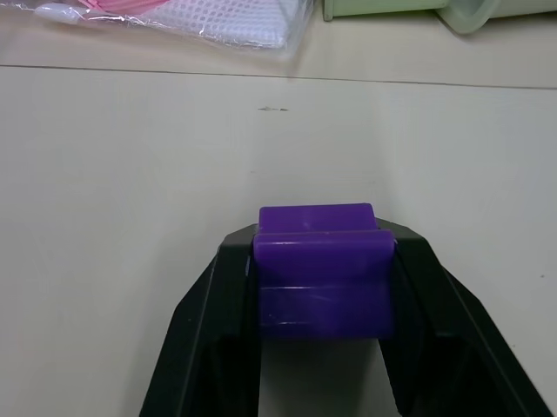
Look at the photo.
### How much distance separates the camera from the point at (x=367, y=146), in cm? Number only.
15.3

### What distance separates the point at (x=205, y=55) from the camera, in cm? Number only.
20.5

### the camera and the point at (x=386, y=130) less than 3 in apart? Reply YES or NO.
NO

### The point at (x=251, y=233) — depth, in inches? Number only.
3.2

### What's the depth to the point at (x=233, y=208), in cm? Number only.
12.8

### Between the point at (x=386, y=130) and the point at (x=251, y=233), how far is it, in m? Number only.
0.106

